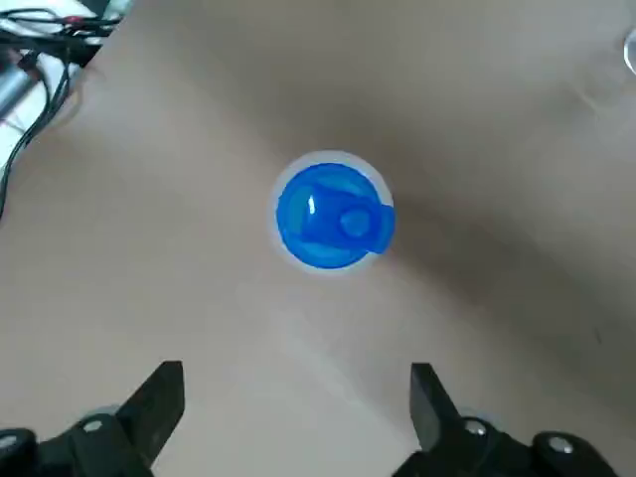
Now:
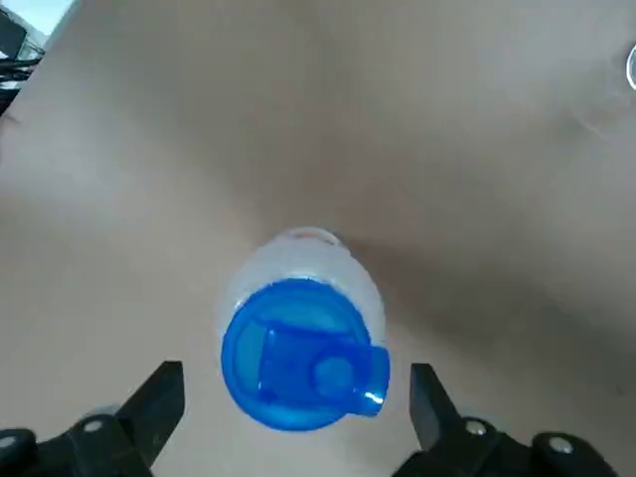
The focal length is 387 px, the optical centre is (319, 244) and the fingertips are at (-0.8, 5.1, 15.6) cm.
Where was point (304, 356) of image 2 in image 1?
[334, 214]
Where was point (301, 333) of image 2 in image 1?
[334, 193]
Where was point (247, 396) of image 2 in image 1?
[293, 240]
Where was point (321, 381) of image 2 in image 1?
[344, 231]
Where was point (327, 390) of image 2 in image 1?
[348, 238]
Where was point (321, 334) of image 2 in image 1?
[348, 194]
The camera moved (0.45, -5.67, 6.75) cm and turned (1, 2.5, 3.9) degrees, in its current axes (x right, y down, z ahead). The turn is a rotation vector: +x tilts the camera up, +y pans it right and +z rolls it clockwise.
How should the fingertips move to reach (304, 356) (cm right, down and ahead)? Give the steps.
Same point in image 1: (334, 214)
Lens distortion: small
With the camera's turn undone = (334, 214) rotated by (-1, -2.5, -3.9) degrees = (315, 220)
Disparity in y = 220 - 356 = -136 px
Pixels from centre = 220 - 244 = -24 px
Depth = (focal length × move down - pixels from centre × move ahead) / disparity = (387 × (-5.67) - (-24) × 6.75) / (-136) = (-2194.29 - (-162)) / (-136) = -2032.29 / (-136) = 14.9 cm
Right of the camera = (x - centre x) × depth / focal length = (304 - 319) × 14.9 / 387 = -0.6 cm
Down from the camera = (y - centre y) × depth / focal length = (356 - 244) × 14.9 / 387 = 4.3 cm
From the fingertips = (right, down, depth) - fingertips = (-0.6, 4.3, 14.9) - (-0.8, 5.1, 15.6) = (0.2, -0.8, -0.7) cm
Between the fingers? yes
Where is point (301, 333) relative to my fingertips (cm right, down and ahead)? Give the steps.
Same point in image 1: (334, 193)
Lens distortion: small
With the camera's turn undone = (334, 193) rotated by (-1, -2.5, -3.9) degrees = (314, 200)
Disparity in y = 200 - 333 = -133 px
Pixels from centre = 200 - 244 = -44 px
Depth = (focal length × move down - pixels from centre × move ahead) / disparity = (387 × (-5.67) - (-44) × 6.75) / (-133) = (-2194.29 - (-297)) / (-133) = -1897.29 / (-133) = 14.3 cm
Right of the camera = (x - centre x) × depth / focal length = (301 - 319) × 14.3 / 387 = -0.7 cm
Down from the camera = (y - centre y) × depth / focal length = (333 - 244) × 14.3 / 387 = 3.3 cm
From the fingertips = (right, down, depth) - fingertips = (-0.7, 3.3, 14.3) - (-0.8, 5.1, 15.6) = (0.1, -1.8, -1.3) cm
Between the fingers? no
